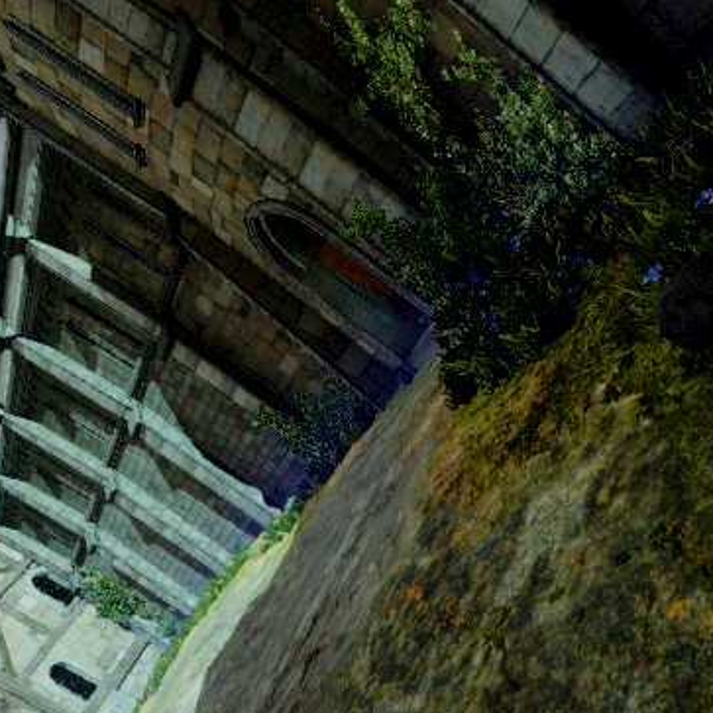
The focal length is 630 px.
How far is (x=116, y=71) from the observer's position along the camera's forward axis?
10.5 m

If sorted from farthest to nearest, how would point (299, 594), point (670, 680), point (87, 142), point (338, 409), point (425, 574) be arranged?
1. point (338, 409)
2. point (87, 142)
3. point (299, 594)
4. point (425, 574)
5. point (670, 680)

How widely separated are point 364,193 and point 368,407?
17.1 feet

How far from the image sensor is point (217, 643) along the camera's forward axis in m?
11.0

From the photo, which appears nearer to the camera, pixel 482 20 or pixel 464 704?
pixel 464 704

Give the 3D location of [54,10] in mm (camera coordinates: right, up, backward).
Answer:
(-4593, 5204, -10305)

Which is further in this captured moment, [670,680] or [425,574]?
[425,574]

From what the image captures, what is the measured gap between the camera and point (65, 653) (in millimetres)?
23933

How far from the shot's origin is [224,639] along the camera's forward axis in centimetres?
1085

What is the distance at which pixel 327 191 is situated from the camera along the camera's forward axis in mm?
9296

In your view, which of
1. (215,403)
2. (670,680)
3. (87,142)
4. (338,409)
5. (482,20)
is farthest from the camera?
(215,403)

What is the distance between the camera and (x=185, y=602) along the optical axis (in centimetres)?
2271

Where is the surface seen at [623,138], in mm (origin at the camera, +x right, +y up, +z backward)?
(2470, 1976, -5883)

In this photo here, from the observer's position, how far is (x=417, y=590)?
3.82 m

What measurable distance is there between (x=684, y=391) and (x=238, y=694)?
6.72 m

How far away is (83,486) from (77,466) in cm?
165

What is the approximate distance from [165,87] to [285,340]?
21.4 feet

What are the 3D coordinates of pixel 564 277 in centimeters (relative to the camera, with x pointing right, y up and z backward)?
(161, 58, -484)

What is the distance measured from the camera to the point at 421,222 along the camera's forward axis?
8.87 meters

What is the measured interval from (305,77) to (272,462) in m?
11.1

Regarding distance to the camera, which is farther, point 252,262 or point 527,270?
point 252,262

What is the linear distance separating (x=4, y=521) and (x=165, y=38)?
74.0ft

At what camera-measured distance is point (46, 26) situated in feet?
34.6
